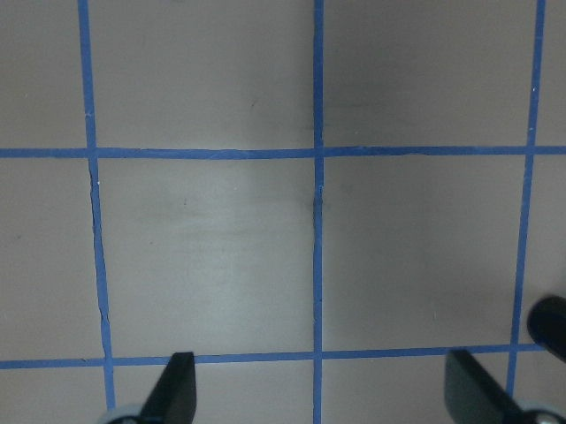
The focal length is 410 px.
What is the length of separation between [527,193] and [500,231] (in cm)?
5.3

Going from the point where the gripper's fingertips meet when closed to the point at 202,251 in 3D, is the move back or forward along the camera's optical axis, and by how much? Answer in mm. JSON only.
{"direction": "forward", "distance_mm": 297}

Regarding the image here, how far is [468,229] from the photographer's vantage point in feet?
1.550

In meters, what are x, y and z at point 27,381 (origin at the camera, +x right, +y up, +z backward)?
(-0.298, -0.196, -0.468)

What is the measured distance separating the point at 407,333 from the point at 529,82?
31.6 centimetres

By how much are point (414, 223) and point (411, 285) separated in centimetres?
7.5

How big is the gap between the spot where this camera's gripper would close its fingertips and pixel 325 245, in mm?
307

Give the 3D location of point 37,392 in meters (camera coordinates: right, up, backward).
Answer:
(-0.289, -0.210, -0.471)

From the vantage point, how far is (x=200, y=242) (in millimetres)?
456

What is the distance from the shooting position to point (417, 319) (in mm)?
485

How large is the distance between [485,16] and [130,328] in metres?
0.521

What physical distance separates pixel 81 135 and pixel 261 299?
0.263 meters

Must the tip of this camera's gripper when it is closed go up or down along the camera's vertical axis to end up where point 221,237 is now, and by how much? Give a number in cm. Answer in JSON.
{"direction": "up", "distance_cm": 3.0}

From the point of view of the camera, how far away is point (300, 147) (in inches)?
17.60

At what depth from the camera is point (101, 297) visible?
459 mm

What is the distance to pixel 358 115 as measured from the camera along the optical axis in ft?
1.461

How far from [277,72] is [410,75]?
14.4cm

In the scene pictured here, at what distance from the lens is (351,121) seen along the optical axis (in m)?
0.446

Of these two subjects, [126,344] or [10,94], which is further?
[126,344]

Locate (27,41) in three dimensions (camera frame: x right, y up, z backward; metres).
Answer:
(-0.264, 0.173, -0.414)

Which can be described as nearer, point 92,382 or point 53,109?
point 53,109

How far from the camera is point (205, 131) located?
0.438 m

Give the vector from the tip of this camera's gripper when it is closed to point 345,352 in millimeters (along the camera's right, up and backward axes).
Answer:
(57, -110, -325)

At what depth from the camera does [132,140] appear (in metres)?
0.436

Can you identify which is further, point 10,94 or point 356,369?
point 356,369
